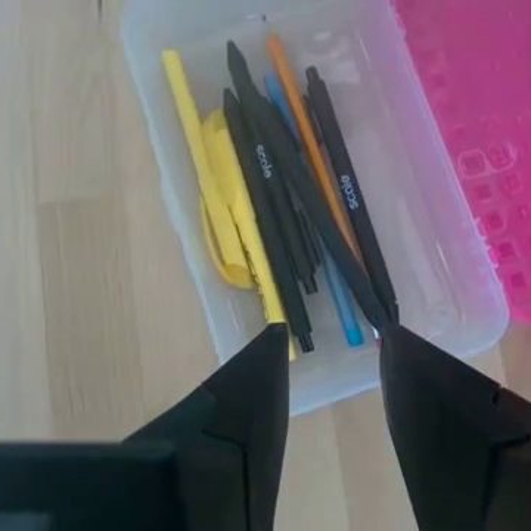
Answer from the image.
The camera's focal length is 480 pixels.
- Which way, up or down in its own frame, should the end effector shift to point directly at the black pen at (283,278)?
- Down.
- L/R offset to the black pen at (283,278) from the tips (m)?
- Left: 0.013m.
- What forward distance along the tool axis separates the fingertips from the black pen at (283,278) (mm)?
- 132mm.
